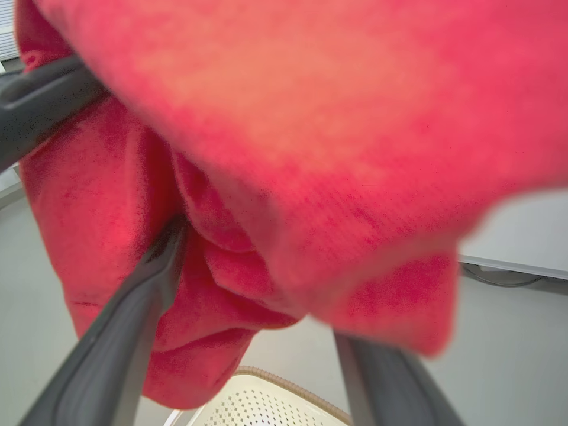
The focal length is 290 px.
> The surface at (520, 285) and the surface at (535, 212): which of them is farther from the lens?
surface at (520, 285)
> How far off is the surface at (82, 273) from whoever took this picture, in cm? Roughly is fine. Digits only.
9
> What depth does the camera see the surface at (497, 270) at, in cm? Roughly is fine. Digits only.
66
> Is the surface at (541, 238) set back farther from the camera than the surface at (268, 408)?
yes
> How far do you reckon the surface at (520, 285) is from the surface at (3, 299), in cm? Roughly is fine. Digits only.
123
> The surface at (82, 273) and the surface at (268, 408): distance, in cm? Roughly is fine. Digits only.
47
